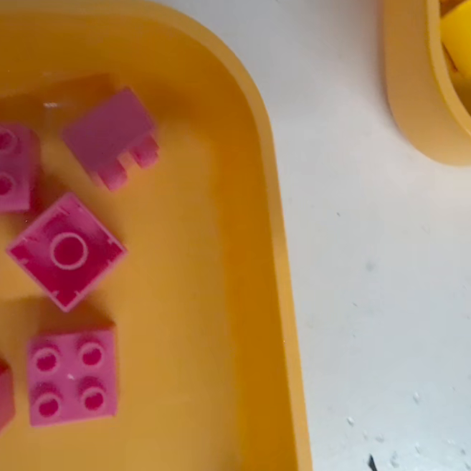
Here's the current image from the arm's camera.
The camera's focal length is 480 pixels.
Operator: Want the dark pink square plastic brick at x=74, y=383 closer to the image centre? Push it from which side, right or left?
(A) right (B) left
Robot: B
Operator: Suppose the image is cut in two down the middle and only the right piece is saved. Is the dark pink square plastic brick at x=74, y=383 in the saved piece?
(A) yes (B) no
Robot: B
